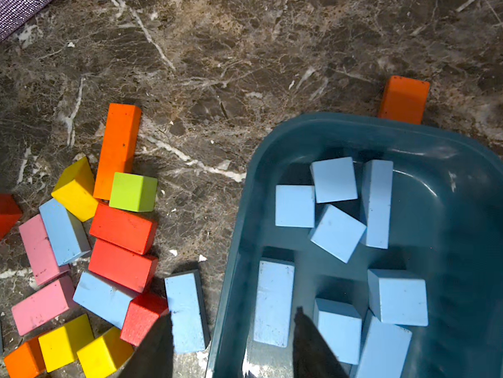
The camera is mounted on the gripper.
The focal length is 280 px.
The distance between the camera and the orange block at column 403, row 100 comes out to 22.8 cm.
Going by the hand-eye camera, the hand must shift toward the orange block at column 403, row 100 up.
To line the gripper up with the orange block at column 403, row 100, it needs to move 14.0 cm to the right.
